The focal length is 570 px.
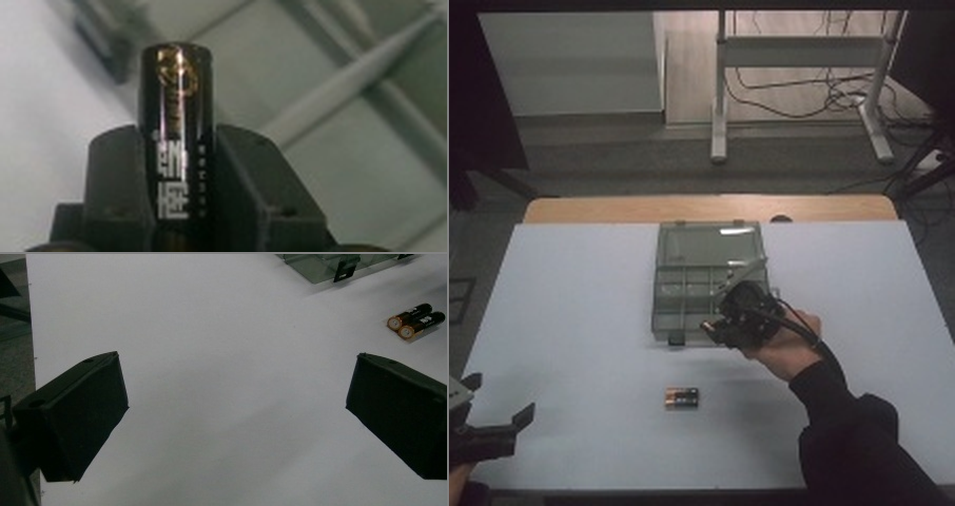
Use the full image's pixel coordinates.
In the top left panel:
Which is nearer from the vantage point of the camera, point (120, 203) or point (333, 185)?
point (120, 203)

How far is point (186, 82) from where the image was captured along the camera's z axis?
100 mm

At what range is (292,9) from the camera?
0.205 meters

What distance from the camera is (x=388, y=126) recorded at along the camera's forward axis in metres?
0.193

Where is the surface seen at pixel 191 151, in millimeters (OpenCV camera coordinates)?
(-6, 5, 98)

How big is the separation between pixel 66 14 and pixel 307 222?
0.149 meters

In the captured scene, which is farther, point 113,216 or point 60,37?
point 60,37

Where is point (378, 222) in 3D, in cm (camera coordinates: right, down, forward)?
(4.6, 3.0, 18.3)

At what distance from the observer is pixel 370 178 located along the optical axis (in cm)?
18.7

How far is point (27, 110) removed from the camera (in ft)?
0.602

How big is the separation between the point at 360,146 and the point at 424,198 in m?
0.025

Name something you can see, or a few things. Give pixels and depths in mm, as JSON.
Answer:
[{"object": "compartment box", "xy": [406, 48], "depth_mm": 174}]

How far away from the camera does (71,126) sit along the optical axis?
0.184 m

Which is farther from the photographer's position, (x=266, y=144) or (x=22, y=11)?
(x=22, y=11)

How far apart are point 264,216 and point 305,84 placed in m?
0.125

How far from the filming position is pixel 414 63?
0.592 feet

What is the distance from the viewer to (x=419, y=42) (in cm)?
17.2
